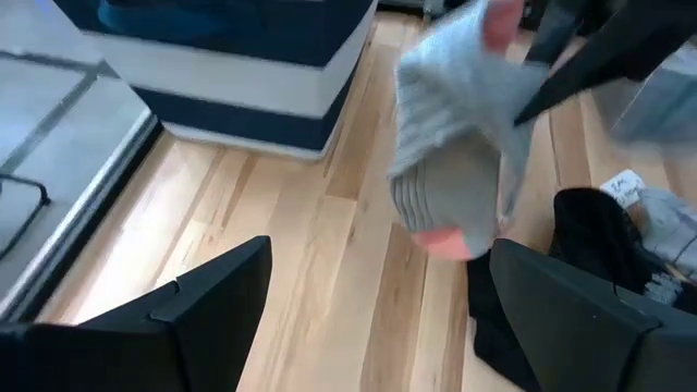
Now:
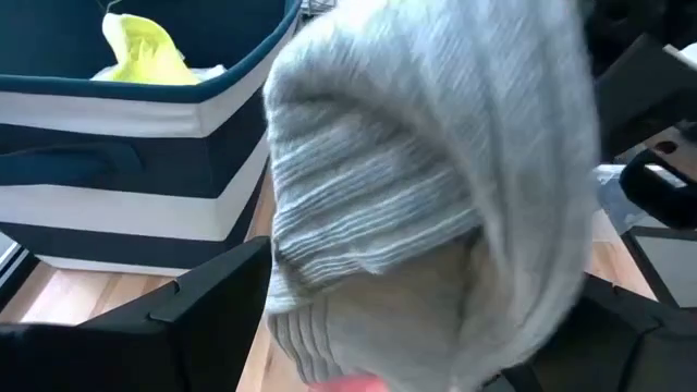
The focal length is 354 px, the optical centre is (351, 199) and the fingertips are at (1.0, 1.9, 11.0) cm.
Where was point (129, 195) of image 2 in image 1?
[243, 60]
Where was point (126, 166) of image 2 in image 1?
[248, 25]
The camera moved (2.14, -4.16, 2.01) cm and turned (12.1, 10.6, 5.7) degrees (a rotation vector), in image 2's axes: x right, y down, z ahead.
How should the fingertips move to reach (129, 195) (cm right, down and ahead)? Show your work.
Match in image 1: (243, 60)
Lens distortion: small
Without the rotation = (243, 60) rotated by (-12.1, -10.6, -5.7) degrees = (165, 148)
Disparity in y = 148 - 195 = -47 px
Pixels from centre = 148 - 199 = -51 px
Depth = (focal length * move down - pixels from centre * move ahead) / disparity = (354 * (-4.16) - (-51) * 2.01) / (-47) = (-1472.64 - (-102.51)) / (-47) = -1370.13 / (-47) = 29.2 cm
Right of the camera: about -18.6 cm
Down from the camera: about -0.3 cm
From the fingertips = (right, down, depth) - fingertips = (-18.6, -0.3, 29.2) - (1.0, 1.9, 11.0) = (-19.6, -2.2, 18.2) cm
Between the fingers? no
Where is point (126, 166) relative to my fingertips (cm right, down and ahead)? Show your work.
Match in image 1: (248, 25)
Lens distortion: small
Without the rotation = (248, 25) rotated by (-12.1, -10.6, -5.7) degrees = (169, 115)
Disparity in y = 115 - 166 = -51 px
Pixels from centre = 115 - 199 = -84 px
Depth = (focal length * move down - pixels from centre * move ahead) / disparity = (354 * (-4.16) - (-84) * 2.01) / (-51) = (-1472.64 - (-168.84)) / (-51) = -1303.8 / (-51) = 25.6 cm
Right of the camera = (x - centre x) * depth / focal length = (126 - 351) * 25.6 / 354 = -16.3 cm
Down from the camera = (y - centre y) * depth / focal length = (166 - 199) * 25.6 / 354 = -2.4 cm
From the fingertips = (right, down, depth) - fingertips = (-16.3, -2.4, 25.6) - (1.0, 1.9, 11.0) = (-17.3, -4.3, 14.6) cm
Between the fingers? no
